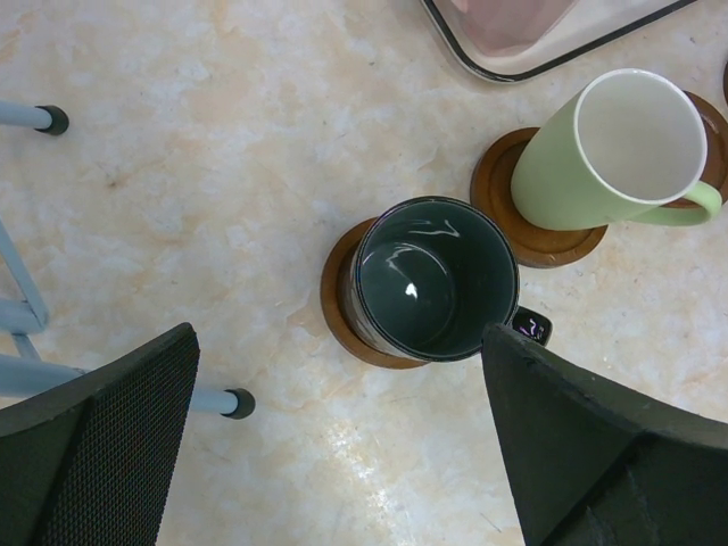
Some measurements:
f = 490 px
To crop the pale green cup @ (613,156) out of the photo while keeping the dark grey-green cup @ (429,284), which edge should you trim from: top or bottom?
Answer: top
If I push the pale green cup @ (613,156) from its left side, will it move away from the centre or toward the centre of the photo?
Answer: away from the centre
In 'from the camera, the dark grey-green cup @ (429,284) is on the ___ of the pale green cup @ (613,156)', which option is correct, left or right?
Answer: left
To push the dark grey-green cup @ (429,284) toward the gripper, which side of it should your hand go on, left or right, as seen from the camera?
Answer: right
